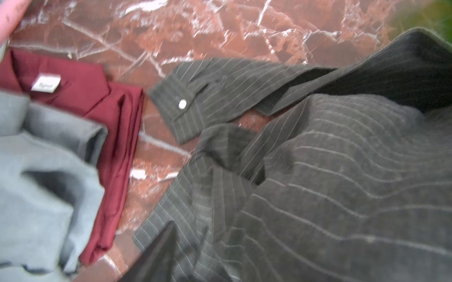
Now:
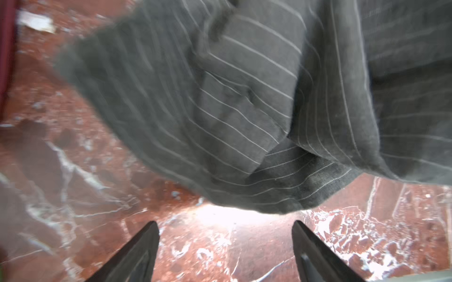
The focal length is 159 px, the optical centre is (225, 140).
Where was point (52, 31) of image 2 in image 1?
[144, 178]
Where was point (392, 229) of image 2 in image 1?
out of view
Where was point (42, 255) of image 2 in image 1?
out of view
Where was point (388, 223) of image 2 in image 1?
out of view
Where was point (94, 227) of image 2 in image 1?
out of view
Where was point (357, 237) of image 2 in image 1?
out of view
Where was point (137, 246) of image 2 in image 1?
on the gripper
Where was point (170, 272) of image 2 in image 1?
out of view
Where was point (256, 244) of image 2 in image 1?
out of view
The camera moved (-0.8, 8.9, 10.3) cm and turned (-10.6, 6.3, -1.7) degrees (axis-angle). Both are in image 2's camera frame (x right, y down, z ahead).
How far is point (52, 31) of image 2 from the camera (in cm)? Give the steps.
Match in image 1: (144, 178)
Lens distortion: small, but non-square pixels can throw off triangulation
Depth by eye ≈ 12.8 cm
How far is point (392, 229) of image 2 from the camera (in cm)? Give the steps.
Match in image 1: out of view, so can't triangulate
Depth by eye ≈ 19.5 cm
